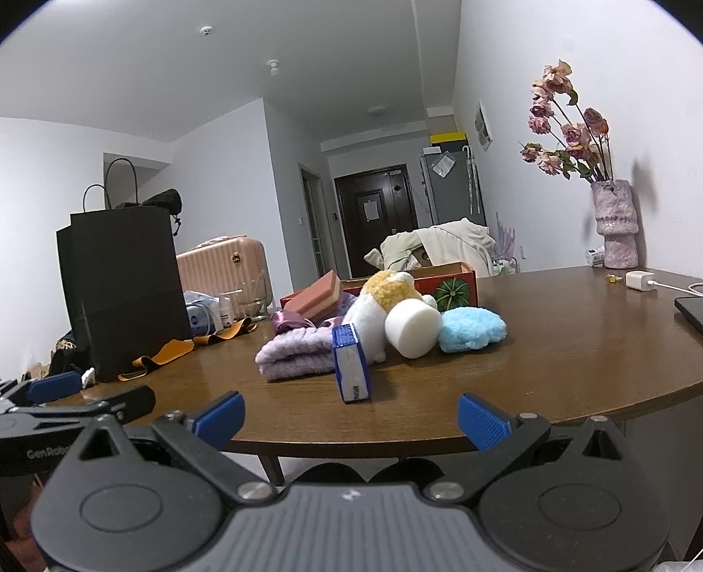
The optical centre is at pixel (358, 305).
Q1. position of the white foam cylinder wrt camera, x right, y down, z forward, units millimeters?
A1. (63, 10, 334)

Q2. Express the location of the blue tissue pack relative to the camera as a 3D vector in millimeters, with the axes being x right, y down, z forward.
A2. (-1, 38, 272)

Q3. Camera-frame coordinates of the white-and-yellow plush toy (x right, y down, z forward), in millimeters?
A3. (30, -16, 358)

